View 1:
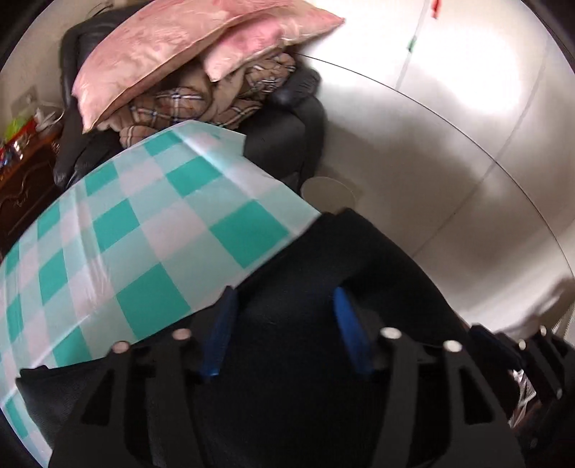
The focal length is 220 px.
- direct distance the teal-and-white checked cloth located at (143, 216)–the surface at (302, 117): 640 mm
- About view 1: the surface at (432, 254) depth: 798 mm
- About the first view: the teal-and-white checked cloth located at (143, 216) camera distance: 196 mm
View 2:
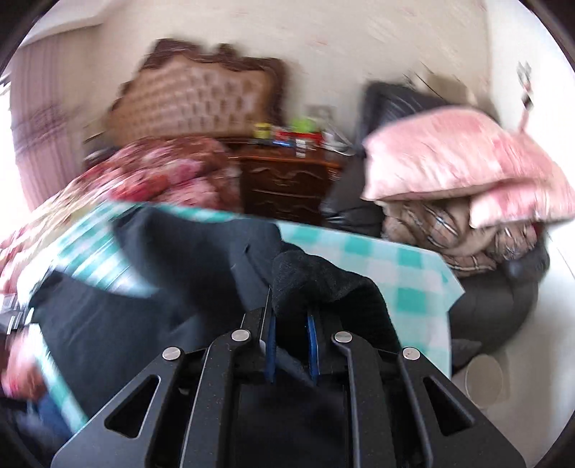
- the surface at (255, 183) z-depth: 1106 mm
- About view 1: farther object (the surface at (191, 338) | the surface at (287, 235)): the surface at (287, 235)
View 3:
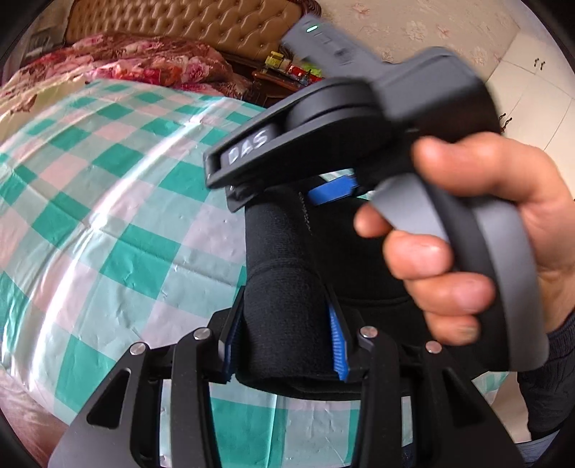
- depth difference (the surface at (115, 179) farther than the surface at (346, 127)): 113 mm
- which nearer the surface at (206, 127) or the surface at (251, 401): the surface at (251, 401)
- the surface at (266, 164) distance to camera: 91 mm
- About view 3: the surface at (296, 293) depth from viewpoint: 98 mm
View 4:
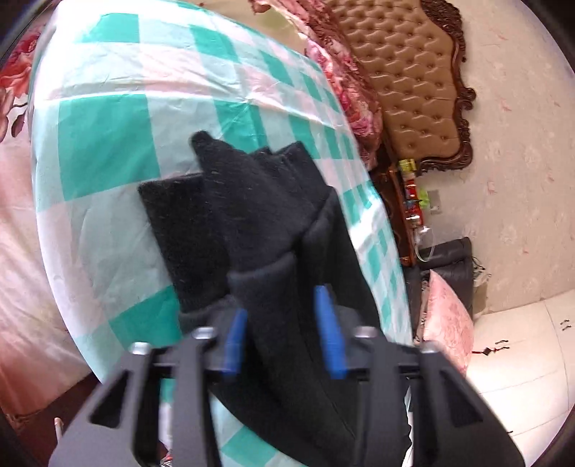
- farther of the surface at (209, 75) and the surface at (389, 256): the surface at (389, 256)
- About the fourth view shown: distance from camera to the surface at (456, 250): 1116 mm
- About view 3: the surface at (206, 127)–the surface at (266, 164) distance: 284 mm
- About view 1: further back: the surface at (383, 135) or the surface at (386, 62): the surface at (383, 135)
